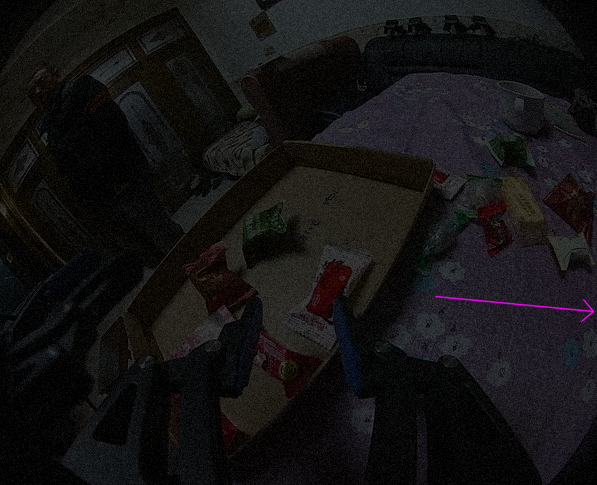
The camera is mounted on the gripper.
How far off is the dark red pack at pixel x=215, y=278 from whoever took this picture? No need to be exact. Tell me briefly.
I'd estimate 19 cm.
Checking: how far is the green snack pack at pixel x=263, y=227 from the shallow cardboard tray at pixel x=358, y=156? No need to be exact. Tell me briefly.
About 12 cm, straight-line.
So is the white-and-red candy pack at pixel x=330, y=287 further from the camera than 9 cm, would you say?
Yes.
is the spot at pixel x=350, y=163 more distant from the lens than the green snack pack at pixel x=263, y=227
Yes.
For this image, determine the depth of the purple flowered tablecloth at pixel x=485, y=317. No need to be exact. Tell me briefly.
Estimated at 11 cm.
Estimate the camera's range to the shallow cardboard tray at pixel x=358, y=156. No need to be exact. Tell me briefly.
Around 22 cm.
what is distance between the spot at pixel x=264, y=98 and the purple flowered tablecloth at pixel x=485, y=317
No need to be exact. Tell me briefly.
Best guess: 130 cm.
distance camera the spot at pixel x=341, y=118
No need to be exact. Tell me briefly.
Depth: 37 cm.
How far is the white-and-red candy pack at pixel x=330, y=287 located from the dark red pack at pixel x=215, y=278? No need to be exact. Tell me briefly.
roughly 10 cm
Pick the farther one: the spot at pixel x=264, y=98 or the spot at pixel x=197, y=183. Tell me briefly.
Farther: the spot at pixel x=197, y=183
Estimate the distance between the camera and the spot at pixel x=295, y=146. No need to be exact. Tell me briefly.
Approximately 28 cm.
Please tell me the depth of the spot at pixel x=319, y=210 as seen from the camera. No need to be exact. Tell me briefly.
Roughly 23 cm.
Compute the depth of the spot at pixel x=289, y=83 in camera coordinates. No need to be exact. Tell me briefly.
Around 106 cm.
